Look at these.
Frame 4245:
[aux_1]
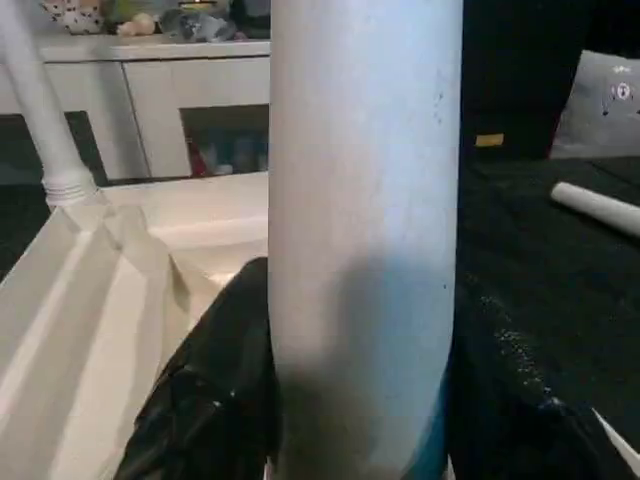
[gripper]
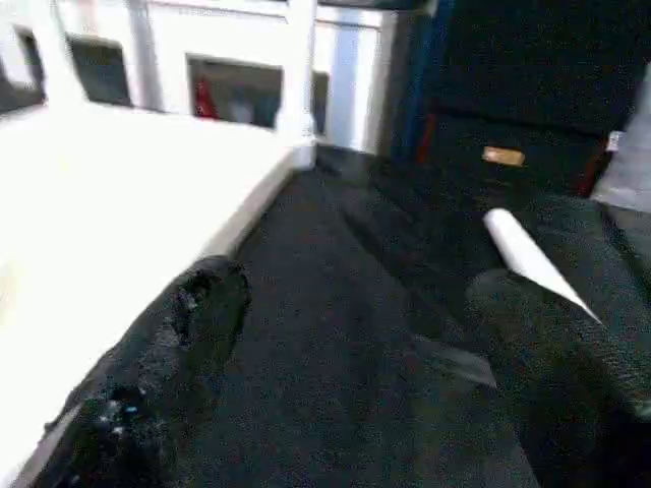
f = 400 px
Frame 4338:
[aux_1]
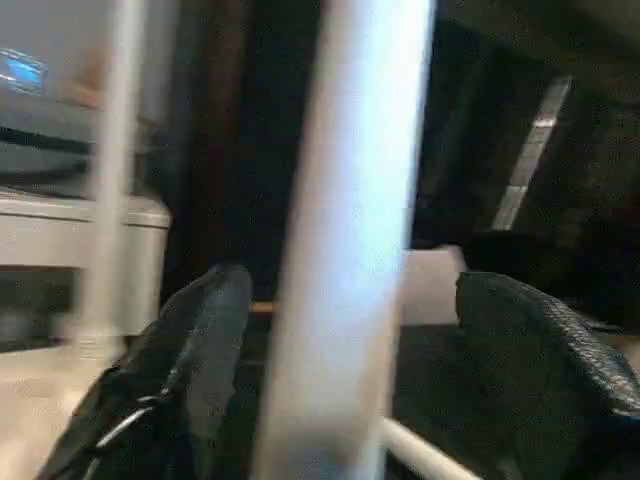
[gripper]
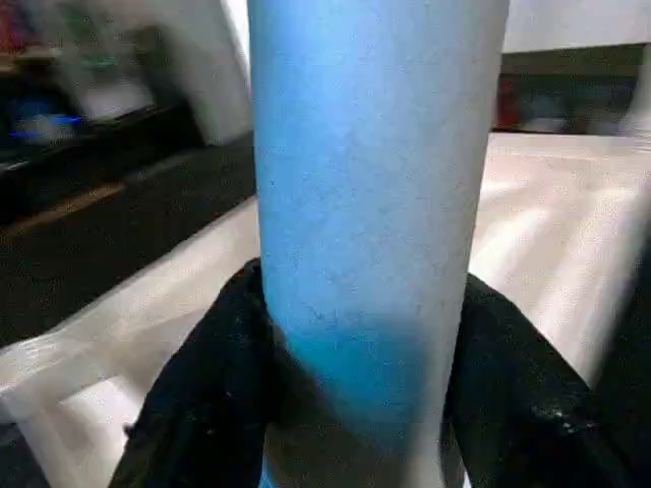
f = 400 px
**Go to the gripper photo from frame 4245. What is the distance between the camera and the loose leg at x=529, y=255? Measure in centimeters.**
33.4 centimetres

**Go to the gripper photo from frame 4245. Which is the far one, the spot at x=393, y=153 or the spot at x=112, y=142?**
The spot at x=393, y=153

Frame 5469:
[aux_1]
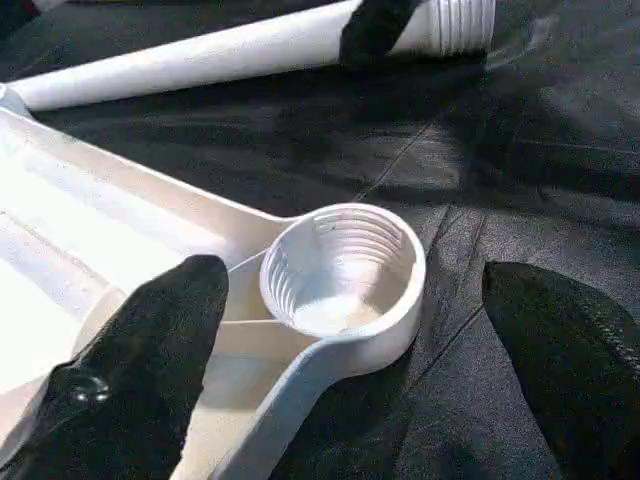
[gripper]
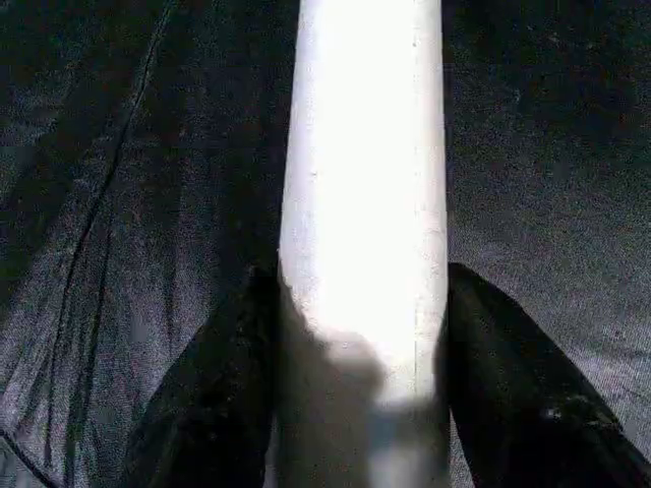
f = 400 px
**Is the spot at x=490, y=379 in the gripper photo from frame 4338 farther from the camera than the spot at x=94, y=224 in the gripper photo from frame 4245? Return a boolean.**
False

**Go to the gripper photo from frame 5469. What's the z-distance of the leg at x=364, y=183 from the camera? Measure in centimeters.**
8.4 centimetres

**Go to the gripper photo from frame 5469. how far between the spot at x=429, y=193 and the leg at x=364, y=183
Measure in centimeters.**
1.5 centimetres

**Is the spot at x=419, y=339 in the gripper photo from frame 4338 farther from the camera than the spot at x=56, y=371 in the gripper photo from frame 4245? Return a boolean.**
False

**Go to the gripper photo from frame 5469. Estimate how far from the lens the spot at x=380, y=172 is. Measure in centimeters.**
8.4 centimetres

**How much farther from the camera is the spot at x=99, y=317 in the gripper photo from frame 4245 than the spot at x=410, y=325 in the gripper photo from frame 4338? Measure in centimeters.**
17.6 centimetres

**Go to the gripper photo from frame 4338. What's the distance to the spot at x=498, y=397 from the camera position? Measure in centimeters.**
7.2 centimetres

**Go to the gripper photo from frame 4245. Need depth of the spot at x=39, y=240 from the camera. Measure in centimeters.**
31.6 centimetres

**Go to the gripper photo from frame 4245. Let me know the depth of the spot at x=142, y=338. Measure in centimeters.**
6.4 centimetres

